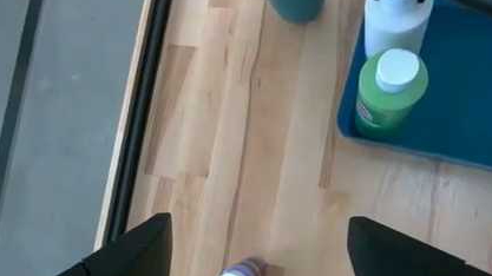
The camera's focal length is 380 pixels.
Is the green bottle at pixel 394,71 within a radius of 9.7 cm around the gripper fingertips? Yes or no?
No
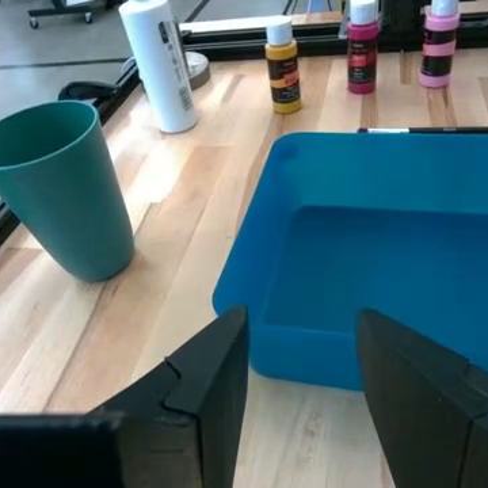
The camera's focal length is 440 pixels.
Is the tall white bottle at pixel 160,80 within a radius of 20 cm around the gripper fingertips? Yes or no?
No
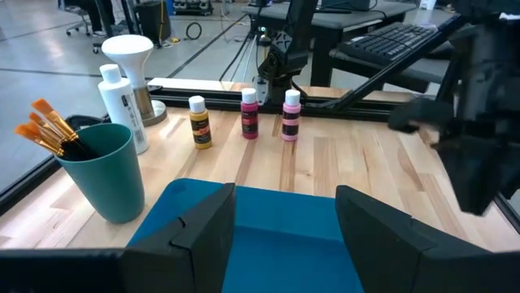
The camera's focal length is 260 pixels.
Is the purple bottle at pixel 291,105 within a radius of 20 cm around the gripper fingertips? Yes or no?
No
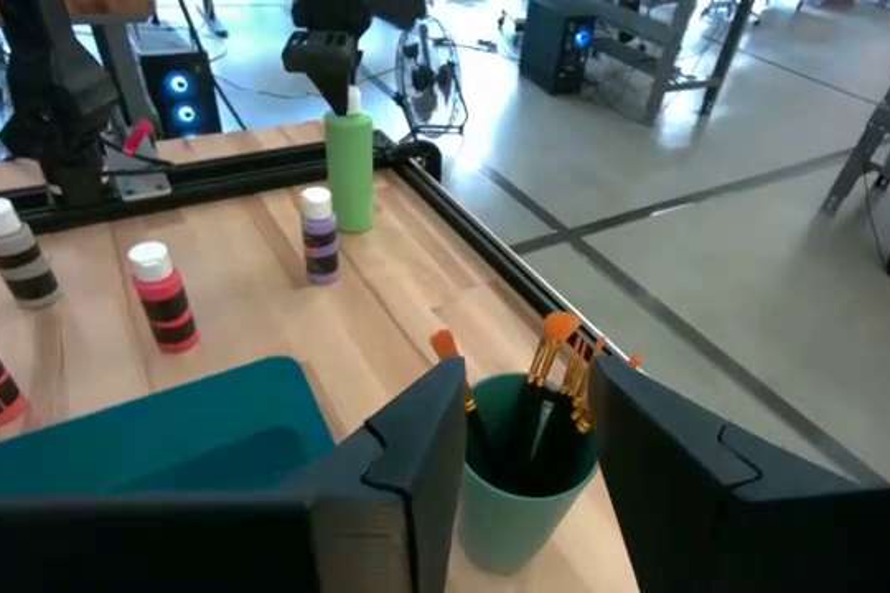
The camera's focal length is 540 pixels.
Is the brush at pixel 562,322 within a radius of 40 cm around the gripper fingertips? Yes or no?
Yes
